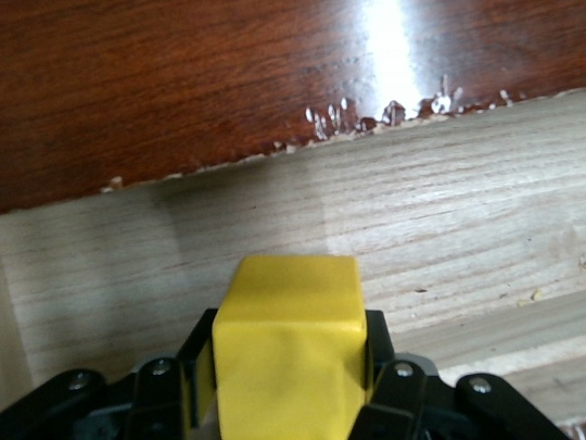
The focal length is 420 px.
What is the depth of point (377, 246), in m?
0.204
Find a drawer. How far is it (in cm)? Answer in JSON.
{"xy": [462, 201], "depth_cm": 20.7}
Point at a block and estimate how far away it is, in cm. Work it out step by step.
Location: (290, 343)
Opposite edges: (213, 347), (365, 347)
Size in the image = 365 - 213 = 152 px
Real size ≈ 4.7 cm
Depth = focal length · real size / size in the image = 420 · 4.7 / 152 = 13.0 cm
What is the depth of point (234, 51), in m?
0.109
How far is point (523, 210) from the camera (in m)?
0.210
